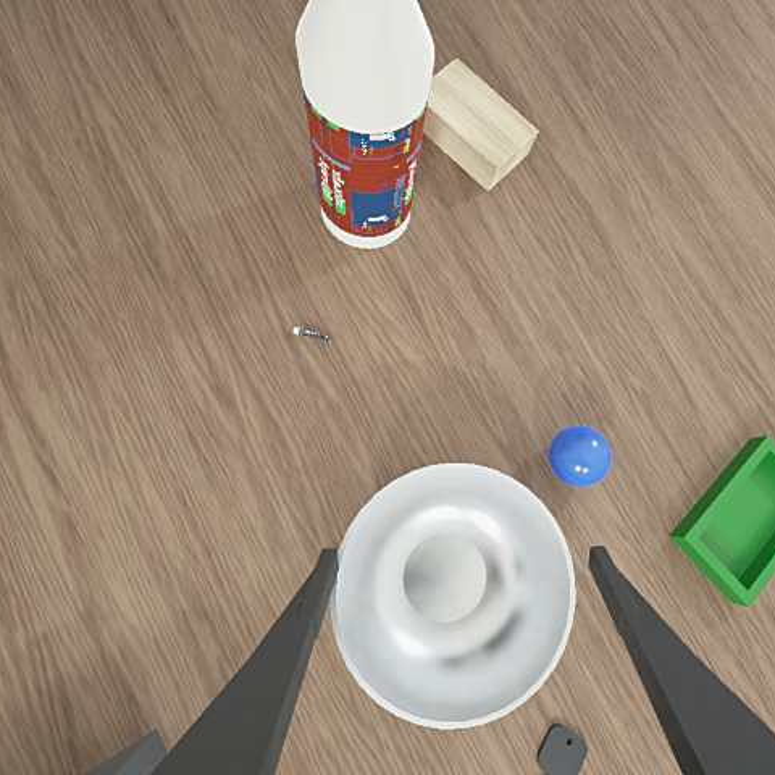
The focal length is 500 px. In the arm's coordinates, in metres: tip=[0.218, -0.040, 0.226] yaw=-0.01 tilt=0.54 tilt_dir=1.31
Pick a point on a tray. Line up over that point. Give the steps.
Tray: at (749, 520)
Where the gripper would land: (422, 534)
Offset right in the picture ≈ 0.231 m
Offset up in the picture ≈ 0.005 m
Picture right, in the arm's axes = (cos(yaw), sin(yaw)) = (cos(-0.01), sin(-0.01)) = (1.000, -0.010)
Picture up, in the arm's axes = (-sin(yaw), cos(yaw)) = (0.010, 1.000)
Move = offset right × picture right + offset up × picture up = 0.231 × (1.000, -0.010) + 0.005 × (0.010, 1.000) = (0.231, 0.003) m
Goal = tip + move = (0.218, -0.040) + (0.231, 0.003) = (0.449, -0.037) m
Length of the move = √(0.231² + 0.003²) = 0.231 m
Lined up already (within 0.02 m)? 0.231 ≥ 0.02, so no
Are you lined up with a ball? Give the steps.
Ball: at (580, 456)
Where the gripper would land: (422, 534)
Offset right in the picture ≈ 0.093 m
Offset up in the picture ≈ 0.046 m
Picture right, in the arm's axes = (cos(yaw), sin(yaw)) = (cos(-0.01), sin(-0.01)) = (1.000, -0.010)
Picture up, in the arm's axes = (-sin(yaw), cos(yaw)) = (0.010, 1.000)
Move = offset right × picture right + offset up × picture up = 0.093 × (1.000, -0.010) + 0.046 × (0.010, 1.000) = (0.093, 0.045) m
Goal = tip + move = (0.218, -0.040) + (0.093, 0.045) = (0.311, 0.005) m
Length of the move = √(0.093² + 0.045²) = 0.103 m
Lined up (within 0.02 m)? 0.103 ≥ 0.02, so no
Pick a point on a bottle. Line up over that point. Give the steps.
Bottle: at (365, 112)
Where the gripper would land: (422, 534)
Offset right in the picture ≈ -0.041 m
Offset up in the picture ≈ 0.195 m
Picture right, in the arm's axes = (cos(yaw), sin(yaw)) = (cos(-0.01), sin(-0.01)) = (1.000, -0.010)
Picture up, in the arm's axes = (-sin(yaw), cos(yaw)) = (0.010, 1.000)
Move = offset right × picture right + offset up × picture up = -0.041 × (1.000, -0.010) + 0.195 × (0.010, 1.000) = (-0.039, 0.195) m
Goal = tip + move = (0.218, -0.040) + (-0.039, 0.195) = (0.179, 0.155) m
Length of the move = √((-0.039)² + 0.195²) = 0.199 m
Lined up already (within 0.02 m)? 0.199 ≥ 0.02, so no
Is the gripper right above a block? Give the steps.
Block: at (475, 125)
Where the gripper would land: (422, 534)
Offset right in the picture ≈ 0.034 m
Offset up in the picture ≈ 0.282 m
Picture right, in the arm's axes = (cos(yaw), sin(yaw)) = (cos(-0.01), sin(-0.01)) = (1.000, -0.010)
Picture up, in the arm's axes = (-sin(yaw), cos(yaw)) = (0.010, 1.000)
Move = offset right × picture right + offset up × picture up = 0.034 × (1.000, -0.010) + 0.282 × (0.010, 1.000) = (0.037, 0.282) m
Goal = tip + move = (0.218, -0.040) + (0.037, 0.282) = (0.255, 0.242) m
Length of the move = √(0.037² + 0.282²) = 0.284 m
Lined up (within 0.02 m)? 0.284 ≥ 0.02, so no
